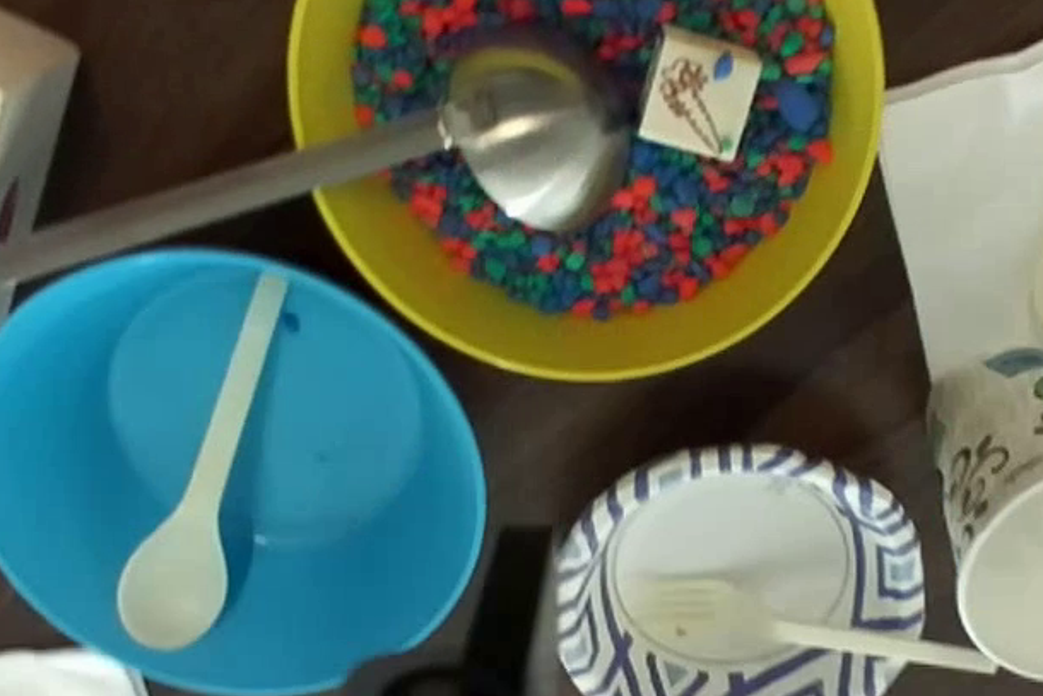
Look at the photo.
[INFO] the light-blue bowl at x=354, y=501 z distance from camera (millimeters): 501
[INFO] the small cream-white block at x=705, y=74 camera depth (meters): 0.369
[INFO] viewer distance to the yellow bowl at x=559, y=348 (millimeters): 419
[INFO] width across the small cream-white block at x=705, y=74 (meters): 0.031
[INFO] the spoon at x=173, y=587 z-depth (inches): 18.6
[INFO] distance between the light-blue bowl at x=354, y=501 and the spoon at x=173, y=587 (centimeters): 7.4
